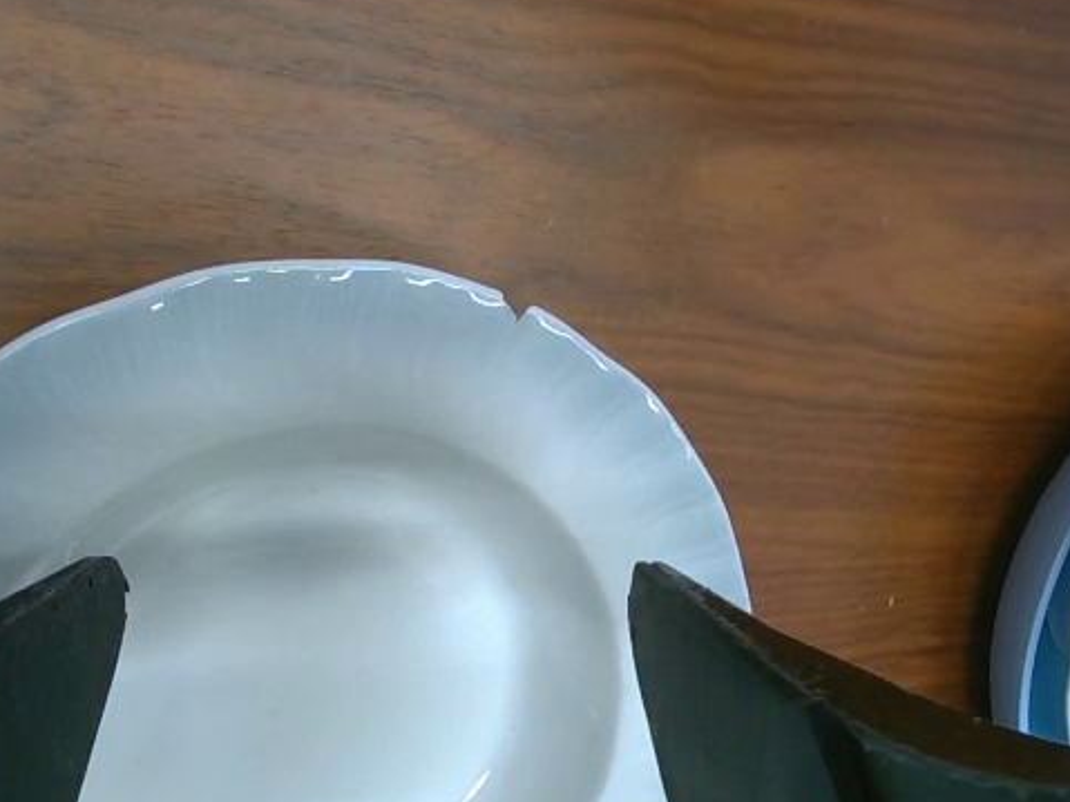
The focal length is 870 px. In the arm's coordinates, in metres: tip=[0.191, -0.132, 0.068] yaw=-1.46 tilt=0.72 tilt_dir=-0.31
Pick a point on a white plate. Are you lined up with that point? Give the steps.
White plate: at (376, 492)
Going straight down, the gripper lands at: (307, 506)
Gap right in the image: about 0.015 m
Gap up in the image: about 0.002 m
Image right, in the arm's axes = (cos(yaw), sin(yaw)) = (cos(-1.46), sin(-1.46)) = (0.111, -0.994)
Image up, in the arm's axes = (-sin(yaw), cos(yaw)) = (0.994, 0.111)
Move = gap right * image right + gap up * image up = 0.015 * (0.111, -0.994) + 0.002 * (0.994, 0.111) = (0.004, -0.015) m
New position = tip + move = (0.191, -0.132) + (0.004, -0.015) = (0.195, -0.147) m
Length of the move = sqrt(0.004^2 + (-0.015)^2) = 0.016 m
Lined up (within 0.02 m)? 0.016 < 0.02, so yes
